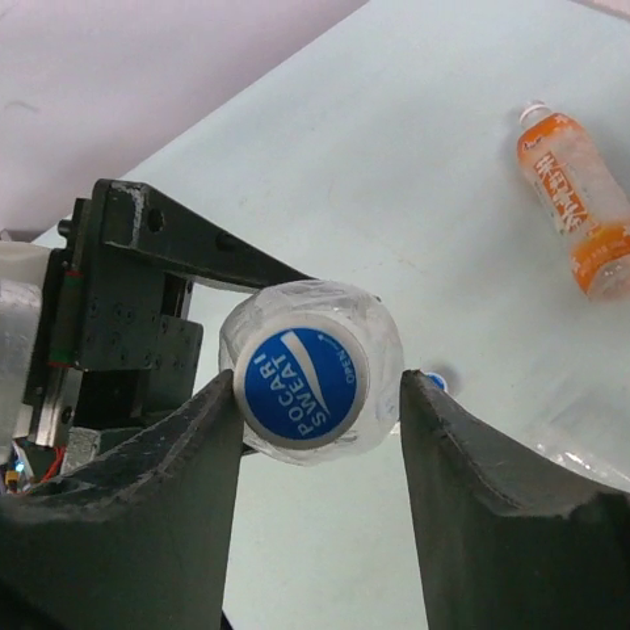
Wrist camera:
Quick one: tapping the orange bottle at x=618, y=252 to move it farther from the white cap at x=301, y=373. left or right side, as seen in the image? left
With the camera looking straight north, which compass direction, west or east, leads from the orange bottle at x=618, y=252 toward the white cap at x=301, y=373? west
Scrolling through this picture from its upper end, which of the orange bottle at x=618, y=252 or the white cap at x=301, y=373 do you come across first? the orange bottle
